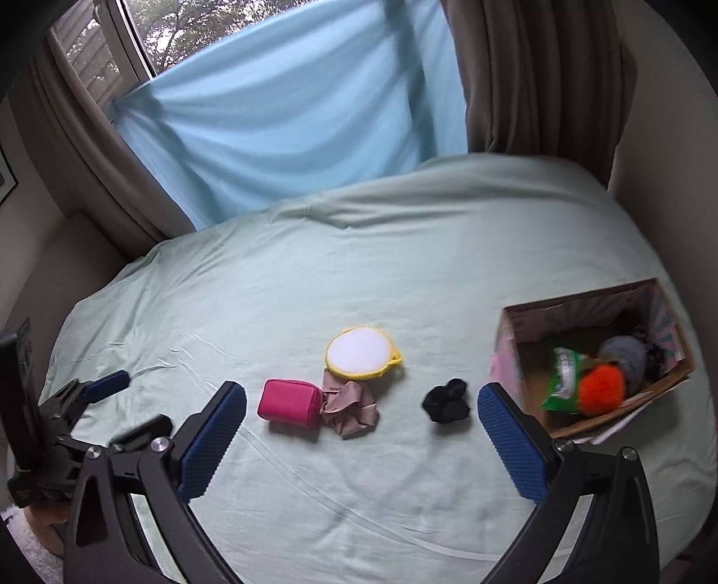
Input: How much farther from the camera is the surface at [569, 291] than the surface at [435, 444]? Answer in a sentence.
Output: Depth-wise, the surface at [569, 291] exceeds the surface at [435, 444] by 0.057 metres.
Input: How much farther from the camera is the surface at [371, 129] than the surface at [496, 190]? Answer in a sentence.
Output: Depth-wise, the surface at [371, 129] exceeds the surface at [496, 190] by 0.254 metres.
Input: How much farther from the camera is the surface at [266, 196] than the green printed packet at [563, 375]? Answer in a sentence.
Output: Depth-wise, the surface at [266, 196] exceeds the green printed packet at [563, 375] by 0.714 metres.
